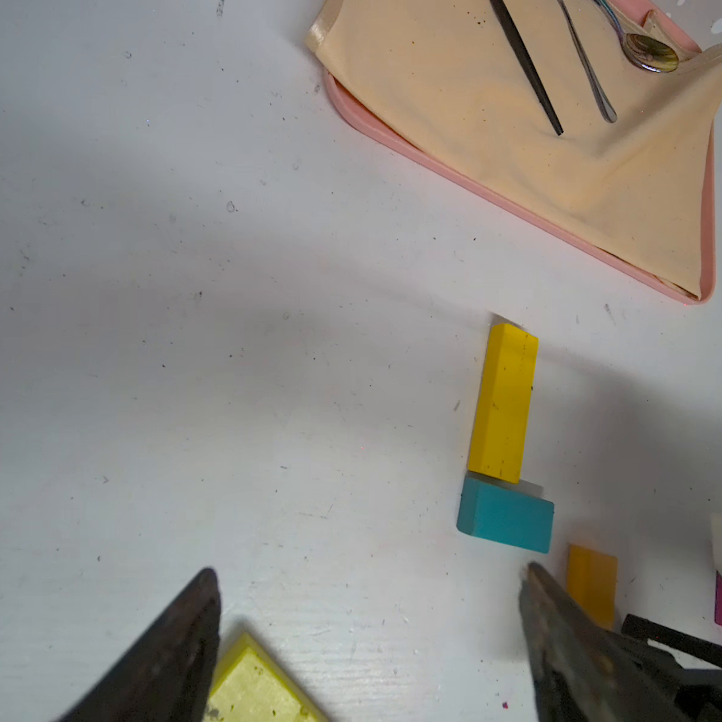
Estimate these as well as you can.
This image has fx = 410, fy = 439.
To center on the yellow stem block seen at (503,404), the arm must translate right.
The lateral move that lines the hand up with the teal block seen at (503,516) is 0.080 metres to the right.
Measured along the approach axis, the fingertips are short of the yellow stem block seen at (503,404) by 0.147 metres.
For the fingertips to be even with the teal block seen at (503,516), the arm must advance 0.108 metres.
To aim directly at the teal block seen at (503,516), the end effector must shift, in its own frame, down.
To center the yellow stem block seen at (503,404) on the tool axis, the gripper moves 0.084 metres to the right and 0.050 metres down.
